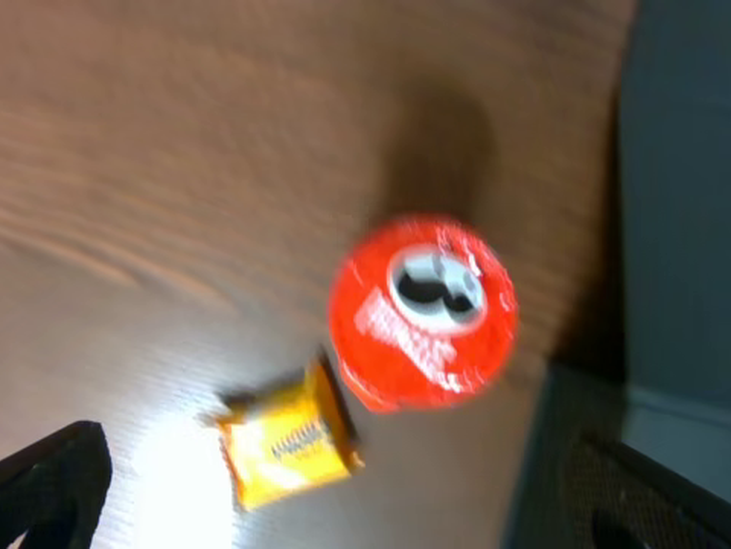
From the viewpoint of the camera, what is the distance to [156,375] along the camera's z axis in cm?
27.9

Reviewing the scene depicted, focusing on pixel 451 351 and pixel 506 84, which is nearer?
pixel 451 351

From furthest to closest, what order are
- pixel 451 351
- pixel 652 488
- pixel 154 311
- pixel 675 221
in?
pixel 154 311, pixel 675 221, pixel 451 351, pixel 652 488

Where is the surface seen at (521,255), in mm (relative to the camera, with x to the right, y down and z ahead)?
(89, -11, 290)

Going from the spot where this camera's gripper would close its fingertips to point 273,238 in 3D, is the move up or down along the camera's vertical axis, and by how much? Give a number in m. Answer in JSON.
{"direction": "up", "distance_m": 0.054}

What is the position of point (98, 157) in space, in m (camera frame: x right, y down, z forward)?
(-0.154, -0.067, 0.274)

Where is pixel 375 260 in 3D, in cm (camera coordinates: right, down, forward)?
(0.3, -0.5, 18.6)

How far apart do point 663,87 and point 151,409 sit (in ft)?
1.139

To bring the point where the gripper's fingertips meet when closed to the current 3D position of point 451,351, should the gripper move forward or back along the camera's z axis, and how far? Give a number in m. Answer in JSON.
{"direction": "forward", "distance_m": 0.095}

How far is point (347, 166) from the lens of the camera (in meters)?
0.282

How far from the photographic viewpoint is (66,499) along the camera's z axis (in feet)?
0.259

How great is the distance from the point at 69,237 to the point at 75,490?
235 millimetres

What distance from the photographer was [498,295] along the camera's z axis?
18.8 cm

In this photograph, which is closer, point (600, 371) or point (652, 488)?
point (652, 488)

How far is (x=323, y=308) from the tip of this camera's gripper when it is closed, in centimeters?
19.0

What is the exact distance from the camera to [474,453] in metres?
0.291

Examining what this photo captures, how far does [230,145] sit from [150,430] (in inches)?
6.76

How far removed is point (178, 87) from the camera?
0.275 meters

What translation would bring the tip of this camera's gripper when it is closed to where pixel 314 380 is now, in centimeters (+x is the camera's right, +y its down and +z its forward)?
(-2.1, 2.3, 17.1)

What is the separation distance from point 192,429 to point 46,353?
0.096 m

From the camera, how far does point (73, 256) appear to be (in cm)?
27.4

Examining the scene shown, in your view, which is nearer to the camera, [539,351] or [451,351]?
[451,351]

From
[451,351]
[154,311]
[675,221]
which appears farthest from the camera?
[154,311]

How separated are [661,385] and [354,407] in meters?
0.152

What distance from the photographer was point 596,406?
9.43 inches

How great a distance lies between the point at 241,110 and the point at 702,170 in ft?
0.836

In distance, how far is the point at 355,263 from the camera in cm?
18.5
